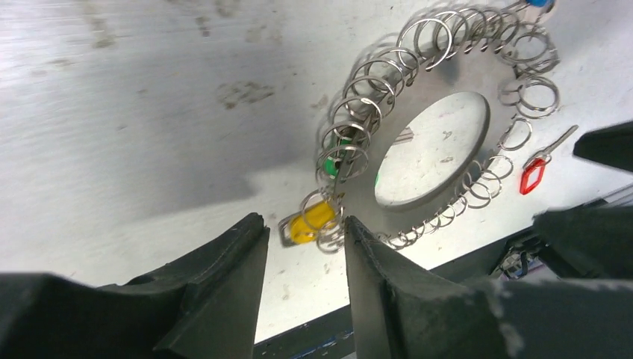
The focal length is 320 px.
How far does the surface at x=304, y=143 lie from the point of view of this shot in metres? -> Looks like 0.153 m.
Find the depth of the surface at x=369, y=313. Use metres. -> About 0.080 m.
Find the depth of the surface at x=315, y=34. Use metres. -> I'd say 0.121 m.
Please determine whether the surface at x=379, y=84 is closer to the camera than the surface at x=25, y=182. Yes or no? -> no
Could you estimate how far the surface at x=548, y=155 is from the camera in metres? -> Its depth is about 0.272 m.
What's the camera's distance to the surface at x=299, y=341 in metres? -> Estimated at 0.308 m.
